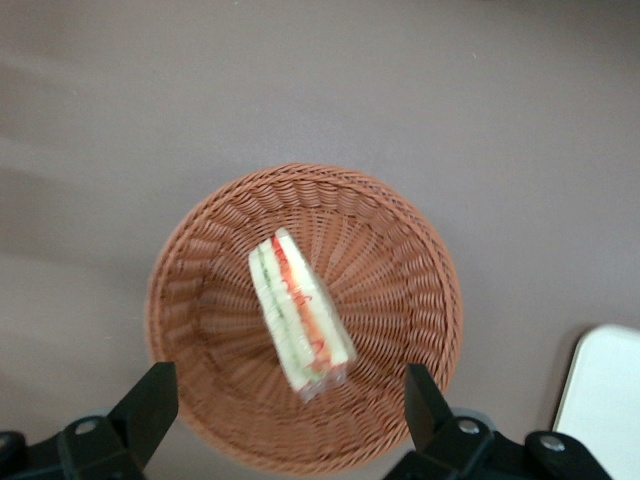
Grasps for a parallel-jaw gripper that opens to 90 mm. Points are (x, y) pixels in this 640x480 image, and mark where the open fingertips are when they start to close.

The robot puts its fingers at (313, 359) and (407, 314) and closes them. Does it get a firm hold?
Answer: No

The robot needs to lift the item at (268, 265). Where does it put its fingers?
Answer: [[268, 381], [367, 328]]

